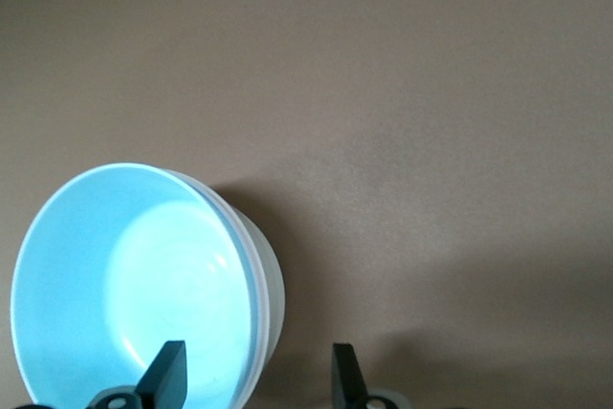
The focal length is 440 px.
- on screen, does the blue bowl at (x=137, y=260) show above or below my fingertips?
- Above
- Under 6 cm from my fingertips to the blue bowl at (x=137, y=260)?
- No
